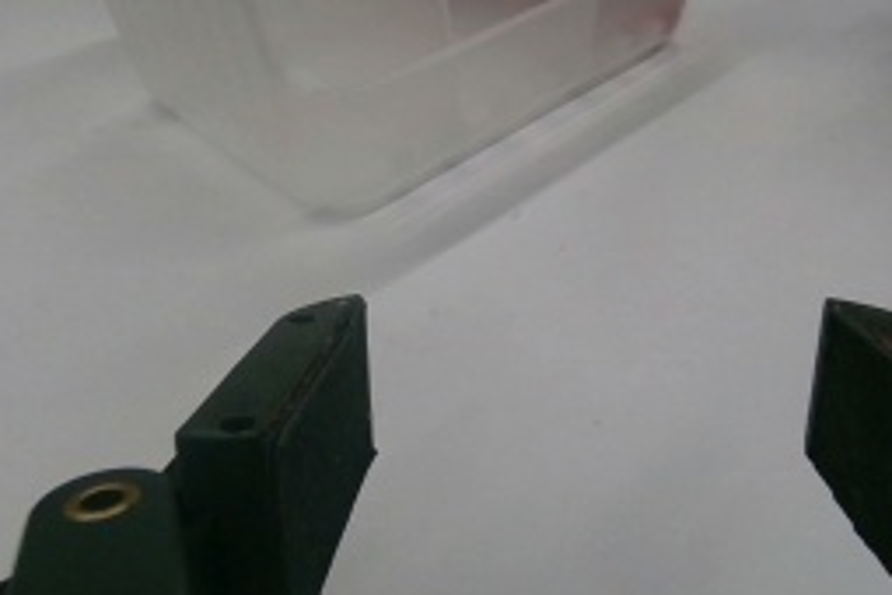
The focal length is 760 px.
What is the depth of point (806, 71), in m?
0.350
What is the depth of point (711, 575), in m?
0.173
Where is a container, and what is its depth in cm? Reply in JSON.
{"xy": [362, 26], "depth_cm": 26.8}
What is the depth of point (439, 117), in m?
0.254
